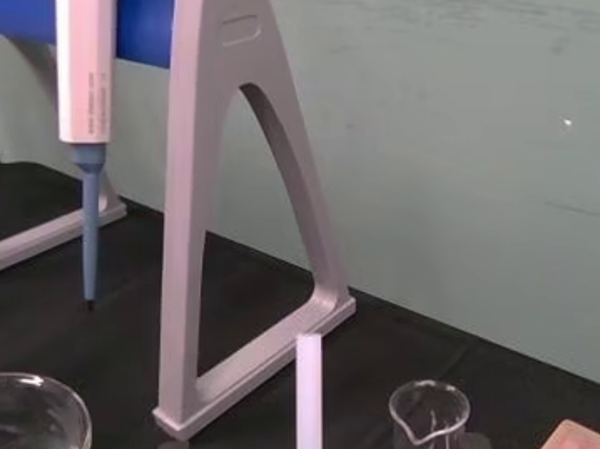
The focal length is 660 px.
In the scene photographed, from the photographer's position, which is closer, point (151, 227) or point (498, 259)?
point (151, 227)

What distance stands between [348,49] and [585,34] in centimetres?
26.2

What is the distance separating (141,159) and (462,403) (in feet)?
2.961

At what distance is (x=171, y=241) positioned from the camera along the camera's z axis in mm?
350

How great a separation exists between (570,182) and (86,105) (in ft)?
1.563

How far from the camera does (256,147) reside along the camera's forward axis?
3.014 feet

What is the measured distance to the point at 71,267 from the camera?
568mm

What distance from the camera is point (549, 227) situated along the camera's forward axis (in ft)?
2.232

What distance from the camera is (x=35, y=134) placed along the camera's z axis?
145.5cm

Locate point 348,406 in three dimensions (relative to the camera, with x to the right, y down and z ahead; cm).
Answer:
(3.0, 11.2, 40.5)

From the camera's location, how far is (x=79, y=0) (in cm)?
33.9

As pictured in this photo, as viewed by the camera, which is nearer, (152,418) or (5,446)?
(5,446)

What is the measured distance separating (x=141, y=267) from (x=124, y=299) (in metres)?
0.046

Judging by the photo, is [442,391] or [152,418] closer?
[442,391]

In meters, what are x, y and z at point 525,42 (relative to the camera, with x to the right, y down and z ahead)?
(0.210, -0.169, 0.615)

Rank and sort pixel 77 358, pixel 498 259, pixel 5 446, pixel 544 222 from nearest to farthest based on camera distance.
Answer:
pixel 5 446, pixel 77 358, pixel 544 222, pixel 498 259

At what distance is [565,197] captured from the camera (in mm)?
653

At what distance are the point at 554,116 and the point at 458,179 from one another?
13.2cm

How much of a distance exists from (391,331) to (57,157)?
3.802 ft

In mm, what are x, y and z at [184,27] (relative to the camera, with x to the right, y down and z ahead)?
(-56, -95, 316)

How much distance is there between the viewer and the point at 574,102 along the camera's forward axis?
0.609 metres

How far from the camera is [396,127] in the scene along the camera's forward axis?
2.465 ft

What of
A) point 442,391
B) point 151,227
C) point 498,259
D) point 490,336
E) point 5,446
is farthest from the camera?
point 490,336
